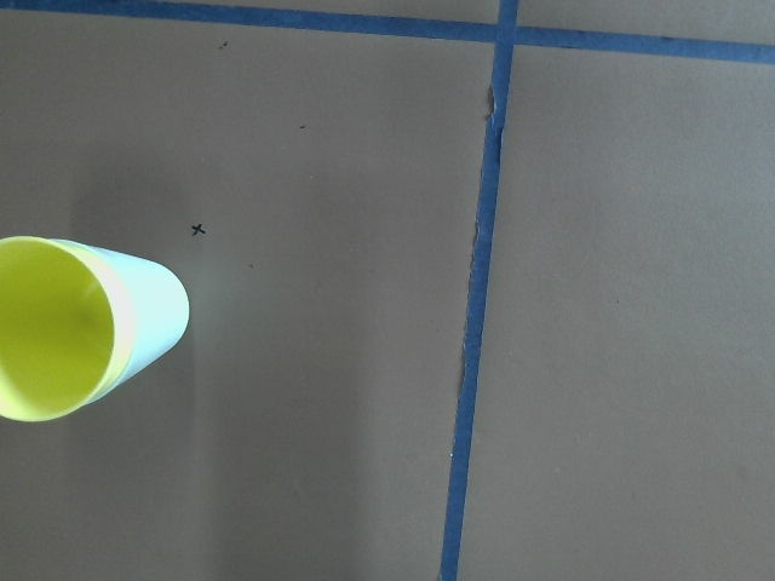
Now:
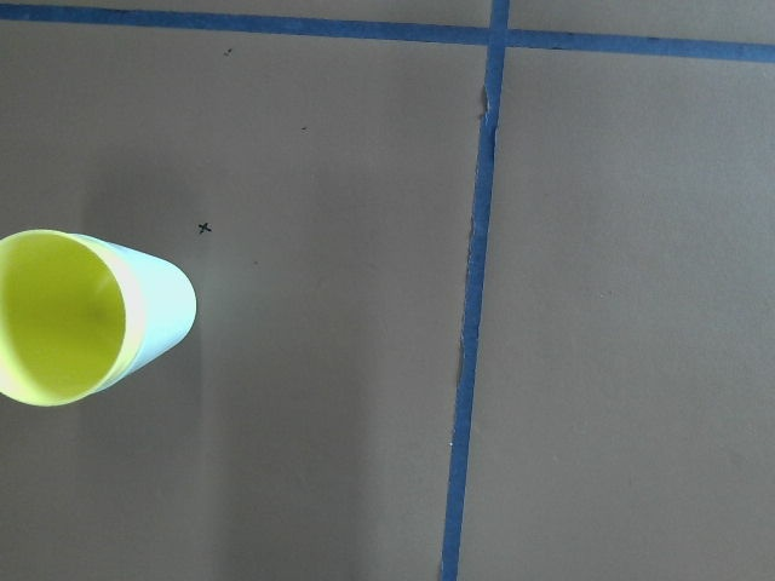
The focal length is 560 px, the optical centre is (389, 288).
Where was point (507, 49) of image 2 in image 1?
[516, 46]
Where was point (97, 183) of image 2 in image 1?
[86, 181]
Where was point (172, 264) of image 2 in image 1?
[164, 267]
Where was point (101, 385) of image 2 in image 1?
[90, 398]
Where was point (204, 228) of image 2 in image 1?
[197, 229]
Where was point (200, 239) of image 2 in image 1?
[193, 241]
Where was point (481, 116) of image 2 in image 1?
[487, 117]
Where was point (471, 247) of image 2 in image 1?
[475, 253]
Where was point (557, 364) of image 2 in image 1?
[562, 375]
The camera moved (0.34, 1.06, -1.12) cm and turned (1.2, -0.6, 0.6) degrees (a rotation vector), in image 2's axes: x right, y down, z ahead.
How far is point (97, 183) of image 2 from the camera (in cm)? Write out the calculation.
Match in image 1: (86, 181)
Lens distortion: small
Without the rotation = (86, 181) rotated by (-1.2, 0.6, -0.6) degrees = (94, 197)
Disparity in y = 197 − 183 = 14 px
Pixels from centre = 197 − 288 = -91 px
Depth = (focal length × move down − pixels from centre × move ahead) ÷ disparity = (560 × 1.06 − (-91) × (-1.12)) ÷ 14 = (593.6 − 101.92) ÷ 14 = 491.68 ÷ 14 = 35.1 cm
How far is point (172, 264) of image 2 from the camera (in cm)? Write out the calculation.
Match in image 1: (164, 267)
Lens distortion: small
Without the rotation = (164, 267) rotated by (-1.2, 0.6, -0.6) degrees = (171, 281)
Disparity in y = 281 − 264 = 17 px
Pixels from centre = 281 − 288 = -7 px
Depth = (focal length × move down − pixels from centre × move ahead) ÷ disparity = (560 × 1.06 − (-7) × (-1.12)) ÷ 17 = (593.6 − 7.84) ÷ 17 = 585.76 ÷ 17 = 34.5 cm
